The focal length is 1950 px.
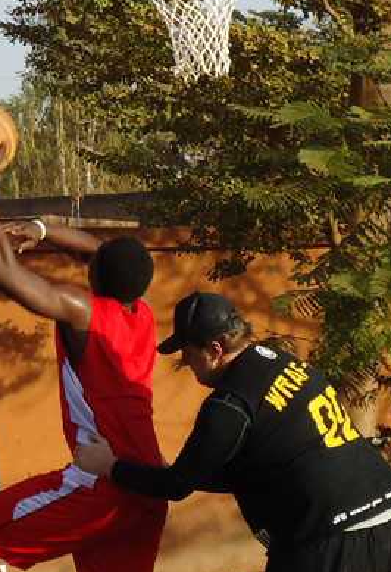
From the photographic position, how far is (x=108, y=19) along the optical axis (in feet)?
39.4

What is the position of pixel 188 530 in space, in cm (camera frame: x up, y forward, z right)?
(-164, 1313, -4)

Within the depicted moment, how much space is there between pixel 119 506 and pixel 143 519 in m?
0.13

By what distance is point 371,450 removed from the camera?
21.0 ft

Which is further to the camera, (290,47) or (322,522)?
(290,47)

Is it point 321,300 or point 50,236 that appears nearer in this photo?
point 50,236

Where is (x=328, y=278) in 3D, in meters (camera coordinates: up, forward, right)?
(0.03, 9.15, 0.62)

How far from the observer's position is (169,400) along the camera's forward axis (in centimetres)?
1304

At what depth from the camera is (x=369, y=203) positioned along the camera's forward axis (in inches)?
379

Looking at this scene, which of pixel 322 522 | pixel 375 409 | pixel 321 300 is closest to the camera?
pixel 322 522

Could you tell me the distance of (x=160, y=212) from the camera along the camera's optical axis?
39.8 feet

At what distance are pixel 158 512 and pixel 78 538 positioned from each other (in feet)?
0.96

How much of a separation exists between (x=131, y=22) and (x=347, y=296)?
338 centimetres

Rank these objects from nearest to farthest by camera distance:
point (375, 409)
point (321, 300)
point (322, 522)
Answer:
point (322, 522) → point (321, 300) → point (375, 409)

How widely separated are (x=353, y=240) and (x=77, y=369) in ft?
10.8

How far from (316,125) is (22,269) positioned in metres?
3.33

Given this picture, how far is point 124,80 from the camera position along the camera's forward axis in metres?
12.1

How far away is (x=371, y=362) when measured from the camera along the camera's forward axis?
29.8 feet

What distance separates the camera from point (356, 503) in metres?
6.20

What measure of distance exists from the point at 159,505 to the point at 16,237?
3.63 feet

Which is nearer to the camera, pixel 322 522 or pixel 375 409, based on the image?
pixel 322 522

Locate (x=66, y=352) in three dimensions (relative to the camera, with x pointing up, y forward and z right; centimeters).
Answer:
(-23, 668, -44)

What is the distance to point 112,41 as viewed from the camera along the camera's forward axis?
39.5ft
